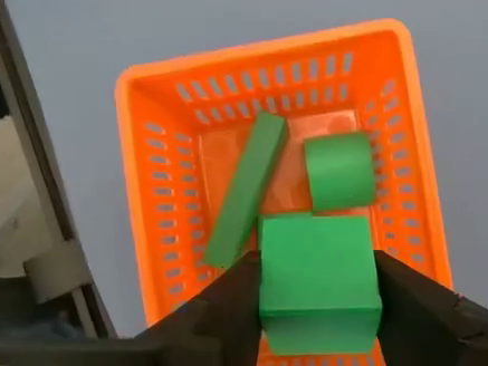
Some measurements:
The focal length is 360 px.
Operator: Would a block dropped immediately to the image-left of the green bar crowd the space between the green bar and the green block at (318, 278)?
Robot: No
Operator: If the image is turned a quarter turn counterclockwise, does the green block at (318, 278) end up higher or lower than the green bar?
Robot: Higher
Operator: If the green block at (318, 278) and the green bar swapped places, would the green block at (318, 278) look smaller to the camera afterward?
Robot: Yes
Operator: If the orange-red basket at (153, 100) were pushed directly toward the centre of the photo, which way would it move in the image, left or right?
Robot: Right
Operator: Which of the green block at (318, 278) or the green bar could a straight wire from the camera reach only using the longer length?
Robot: The green bar
